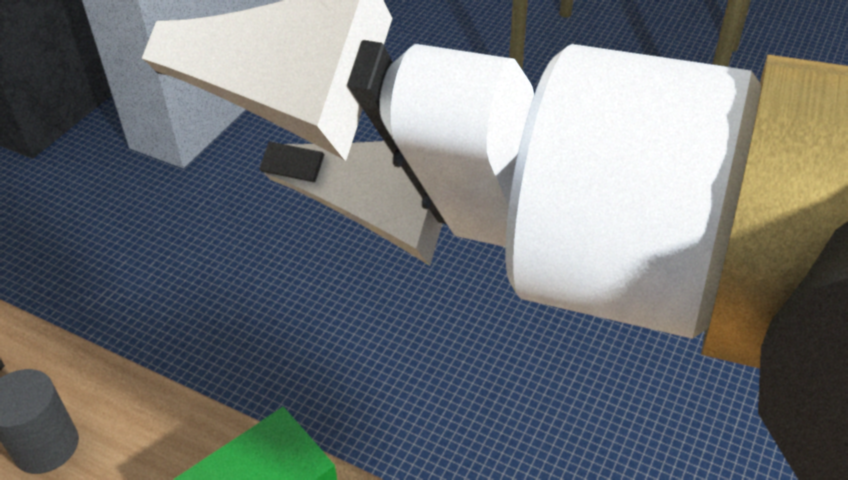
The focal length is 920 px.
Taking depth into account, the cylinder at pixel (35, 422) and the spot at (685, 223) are 44.8 cm apart.
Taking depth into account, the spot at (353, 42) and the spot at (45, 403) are 41.1 cm apart.
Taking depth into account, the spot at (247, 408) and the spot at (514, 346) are 42.7 cm apart.
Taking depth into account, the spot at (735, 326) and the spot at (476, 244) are 141.3 cm apart.
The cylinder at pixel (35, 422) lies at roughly 53.4 cm from the camera.
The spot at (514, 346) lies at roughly 146.2 cm from the camera.
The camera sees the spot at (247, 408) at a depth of 138.8 cm.
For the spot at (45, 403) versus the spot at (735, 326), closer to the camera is the spot at (735, 326).
